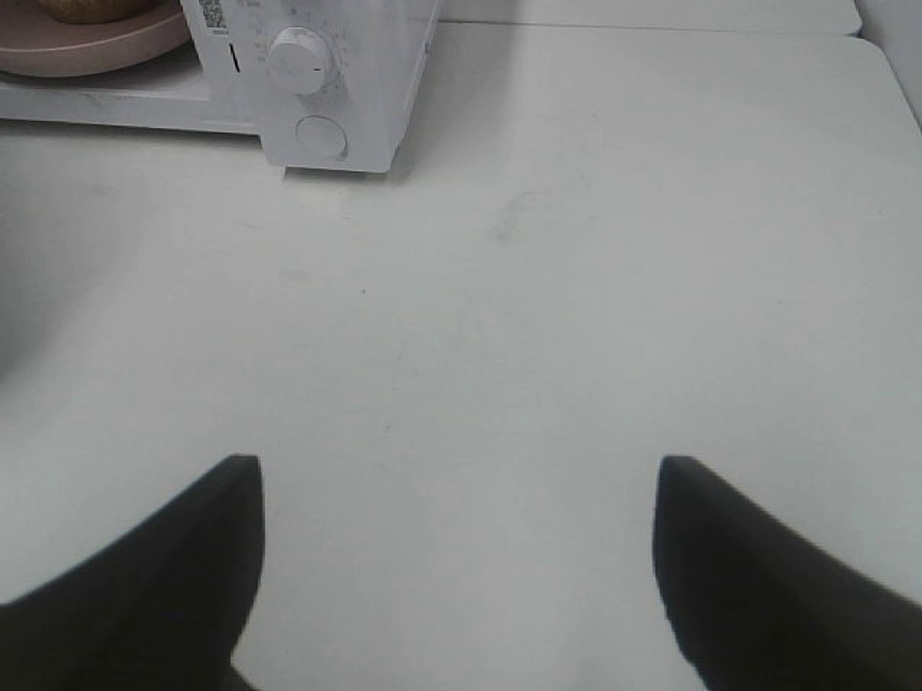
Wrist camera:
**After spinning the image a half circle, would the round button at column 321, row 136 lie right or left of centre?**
right

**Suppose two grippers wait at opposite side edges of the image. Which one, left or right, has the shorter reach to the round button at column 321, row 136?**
left

